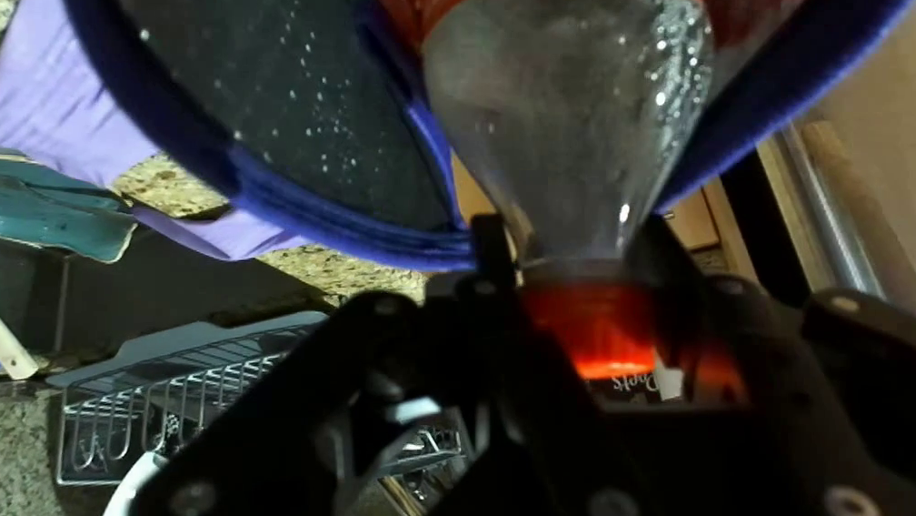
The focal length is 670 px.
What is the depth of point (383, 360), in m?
0.11
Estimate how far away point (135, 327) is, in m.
0.79
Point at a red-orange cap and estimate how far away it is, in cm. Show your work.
Location: (597, 313)
Edges: (586, 282), (593, 378)
Size in the image = √((593 - 586)² + (378 - 282)²) = 96 px
Physical size ≈ 1.8 cm
Distance from the camera = focal length · physical size / size in the image = 670 · 1.8 / 96 = 12.6 cm
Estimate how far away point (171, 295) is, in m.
0.79
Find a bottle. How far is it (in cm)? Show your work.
Location: (569, 43)
Edges: (440, 121), (696, 121)
Size in the image = 696 - 440 = 256 px
Physical size ≈ 5.3 cm
Distance from the camera = focal length · physical size / size in the image = 670 · 5.3 / 256 = 13.9 cm
